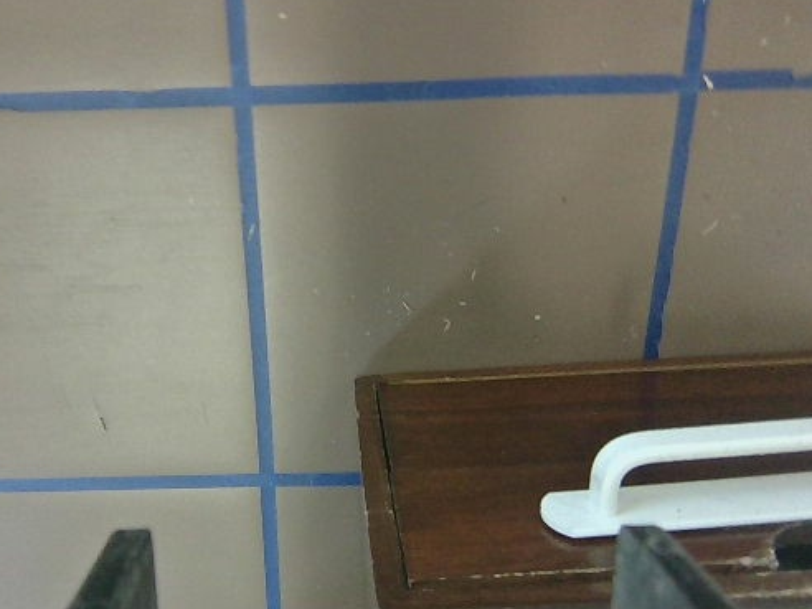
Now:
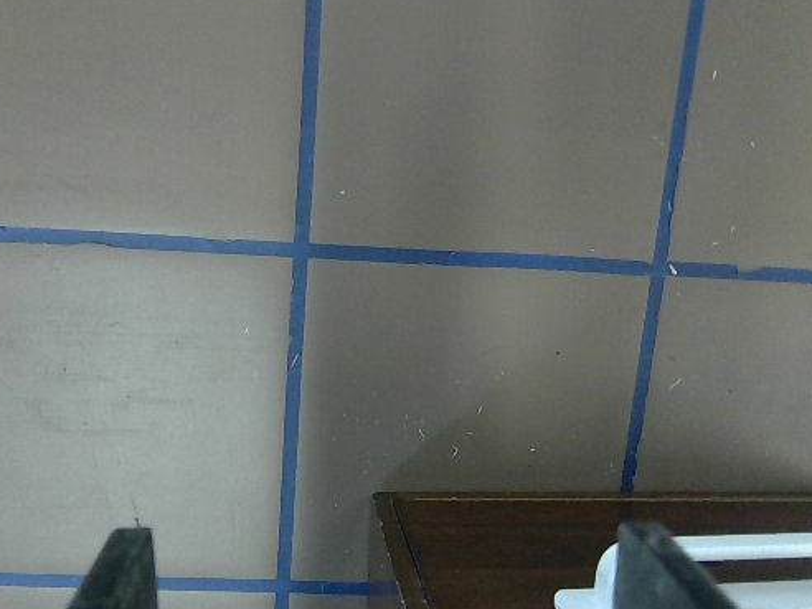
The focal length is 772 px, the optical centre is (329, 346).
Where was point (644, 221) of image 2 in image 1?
[672, 23]
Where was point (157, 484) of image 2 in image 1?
[116, 380]
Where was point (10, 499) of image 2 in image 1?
out of view
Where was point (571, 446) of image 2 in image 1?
[585, 309]
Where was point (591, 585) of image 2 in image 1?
[586, 485]
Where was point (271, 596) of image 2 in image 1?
[255, 491]
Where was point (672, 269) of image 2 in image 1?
[707, 82]
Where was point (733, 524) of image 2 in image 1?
[777, 391]
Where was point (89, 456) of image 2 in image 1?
[38, 354]
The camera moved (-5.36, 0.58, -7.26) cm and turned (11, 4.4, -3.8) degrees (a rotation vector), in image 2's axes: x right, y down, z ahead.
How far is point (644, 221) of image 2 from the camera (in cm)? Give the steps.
Match in image 1: (672, 23)
Lens distortion: small
Without the rotation = (672, 23) rotated by (-11, -4.4, 3.8) degrees = (601, 212)
Shift in x = 601 - 644 = -43 px
Pixels from centre = 601 - 329 = 272 px
Depth = (focal length * move right - pixels from centre * move ahead) / shift = (772 * (-5.36) - 272 * (-7.26)) / (-43) = (-4137.92 - (-1974.72)) / (-43) = -2163.2 / (-43) = 50.3 cm
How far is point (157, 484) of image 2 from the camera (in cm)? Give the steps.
Match in image 1: (116, 380)
Lens distortion: small
Without the rotation = (116, 380) rotated by (-11, -4.4, 3.8) degrees = (37, 517)
Shift in x = 37 - 157 = -120 px
Pixels from centre = 37 - 329 = -292 px
Depth = (focal length * move right - pixels from centre * move ahead) / shift = (772 * (-5.36) - (-292) * (-7.26)) / (-120) = (-4137.92 - 2119.92) / (-120) = -6257.84 / (-120) = 52.1 cm
